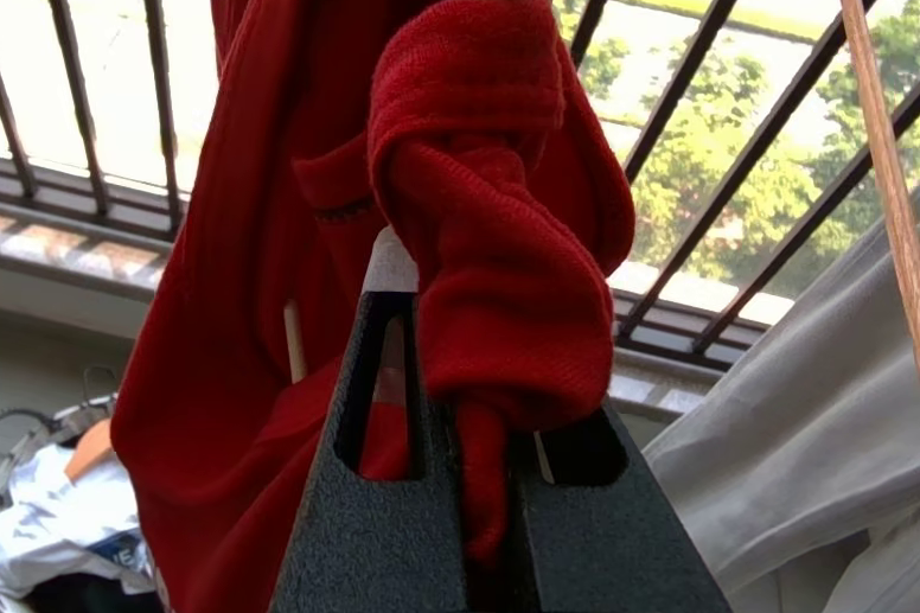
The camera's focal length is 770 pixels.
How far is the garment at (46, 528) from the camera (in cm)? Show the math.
Actual span ~ 16.3 cm
Opposite edges: (43, 448), (48, 579)
Span in the image = sqrt((48 - 43)**2 + (579 - 448)**2) = 131 px
Distance = focal length * actual span / span in the image = 770 * 16.3 / 131 = 95.8 cm
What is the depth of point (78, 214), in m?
1.221
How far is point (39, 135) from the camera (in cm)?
116.4
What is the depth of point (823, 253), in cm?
107.3
